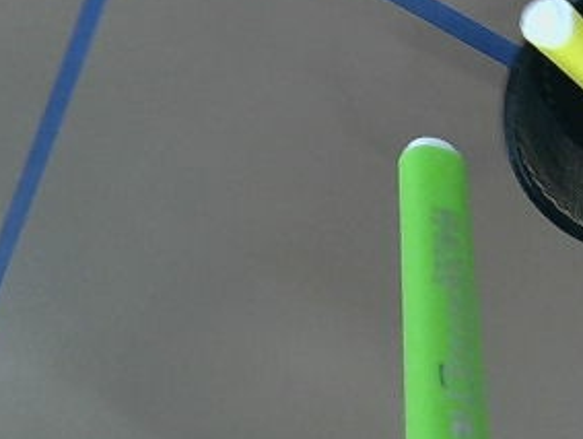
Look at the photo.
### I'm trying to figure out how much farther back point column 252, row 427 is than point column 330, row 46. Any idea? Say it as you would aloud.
Eight centimetres.

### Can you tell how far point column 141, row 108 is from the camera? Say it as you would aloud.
Forty-five centimetres.

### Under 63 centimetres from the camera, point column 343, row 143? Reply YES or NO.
YES.

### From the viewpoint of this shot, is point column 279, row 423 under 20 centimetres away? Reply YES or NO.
NO.

